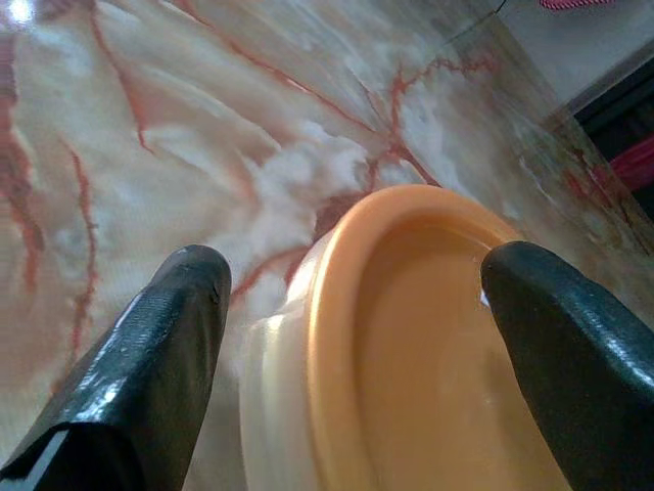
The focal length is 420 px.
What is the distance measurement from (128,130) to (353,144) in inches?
4.89

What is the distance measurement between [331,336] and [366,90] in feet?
0.78

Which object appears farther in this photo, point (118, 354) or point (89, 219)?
point (89, 219)

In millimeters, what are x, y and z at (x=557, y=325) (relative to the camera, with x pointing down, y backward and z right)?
(14, -73, 40)

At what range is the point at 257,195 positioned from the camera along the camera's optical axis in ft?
0.59

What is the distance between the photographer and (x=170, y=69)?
185 millimetres

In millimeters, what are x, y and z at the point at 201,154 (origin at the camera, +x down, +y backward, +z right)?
(-38, -172, -54)

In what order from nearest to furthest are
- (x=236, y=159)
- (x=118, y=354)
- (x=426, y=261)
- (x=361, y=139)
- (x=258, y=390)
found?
(x=118, y=354) < (x=258, y=390) < (x=426, y=261) < (x=236, y=159) < (x=361, y=139)

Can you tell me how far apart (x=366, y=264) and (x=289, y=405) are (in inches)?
1.49

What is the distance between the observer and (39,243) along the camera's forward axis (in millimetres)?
121

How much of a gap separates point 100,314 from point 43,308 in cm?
1.4

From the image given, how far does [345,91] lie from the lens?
0.27 metres

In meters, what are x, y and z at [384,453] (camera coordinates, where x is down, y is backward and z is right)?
(0.048, -0.095, 0.012)

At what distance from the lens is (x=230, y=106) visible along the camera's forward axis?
19.5 cm

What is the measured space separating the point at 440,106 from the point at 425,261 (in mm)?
260

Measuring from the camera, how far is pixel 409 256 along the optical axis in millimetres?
122

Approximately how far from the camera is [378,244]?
10.9cm

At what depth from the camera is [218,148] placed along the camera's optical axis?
0.18 metres

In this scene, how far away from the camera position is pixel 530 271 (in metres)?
0.09

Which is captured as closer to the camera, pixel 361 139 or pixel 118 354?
pixel 118 354

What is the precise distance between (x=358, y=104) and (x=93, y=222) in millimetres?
185

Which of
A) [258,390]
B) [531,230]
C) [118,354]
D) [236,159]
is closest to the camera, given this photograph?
[118,354]

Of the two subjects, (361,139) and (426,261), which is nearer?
(426,261)
